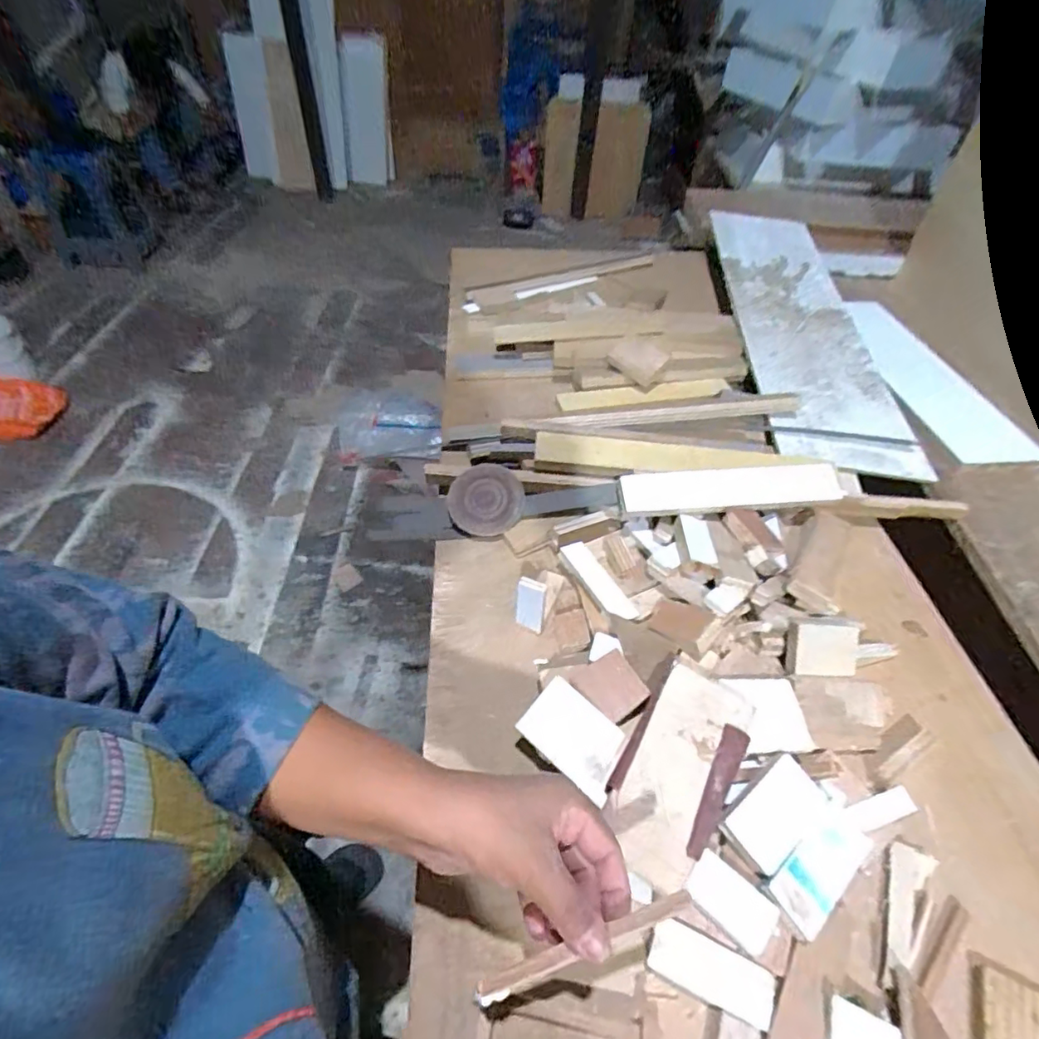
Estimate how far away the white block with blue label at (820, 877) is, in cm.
39.6
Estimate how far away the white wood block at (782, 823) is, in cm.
41.2
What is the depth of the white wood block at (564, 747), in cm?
44.7
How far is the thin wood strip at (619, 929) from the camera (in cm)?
29.6
